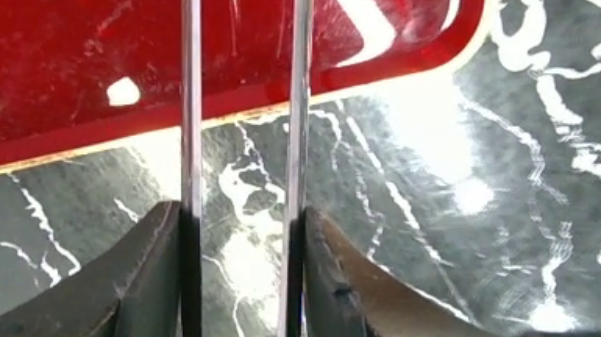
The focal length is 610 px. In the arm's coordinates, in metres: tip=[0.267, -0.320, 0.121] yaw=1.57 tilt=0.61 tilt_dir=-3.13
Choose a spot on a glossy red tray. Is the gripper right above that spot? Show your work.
Glossy red tray: at (19, 33)
Spot straight below the gripper: (249, 118)
Gap right in the picture: about -0.095 m
Gap up in the picture: about 0.034 m
Picture right, in the arm's axes = (cos(yaw), sin(yaw)) = (cos(1.57), sin(1.57)) = (0.001, 1.000)
Picture up, in the arm's axes = (-sin(yaw), cos(yaw)) = (-1.000, 0.001)
Move = gap right * picture right + gap up * picture up = -0.095 * (0.001, 1.000) + 0.034 * (-1.000, 0.001) = (-0.034, -0.095) m
Goal = tip + move = (0.267, -0.320) + (-0.034, -0.095) = (0.233, -0.415) m
Distance to move = sqrt((-0.034)^2 + (-0.095)^2) = 0.101 m
Lined up (within 0.02 m)? 0.101 >= 0.02, so no
